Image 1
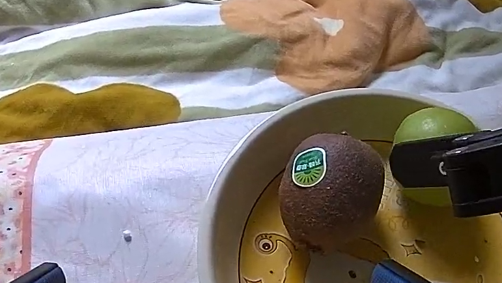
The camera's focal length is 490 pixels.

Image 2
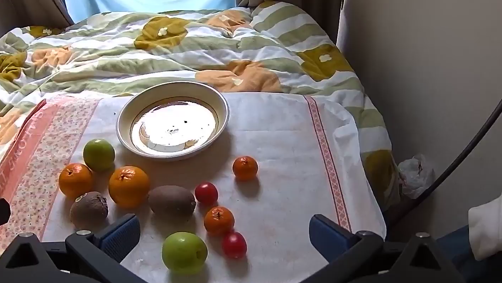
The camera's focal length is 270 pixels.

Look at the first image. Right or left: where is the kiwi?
right

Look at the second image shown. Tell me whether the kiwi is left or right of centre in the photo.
left

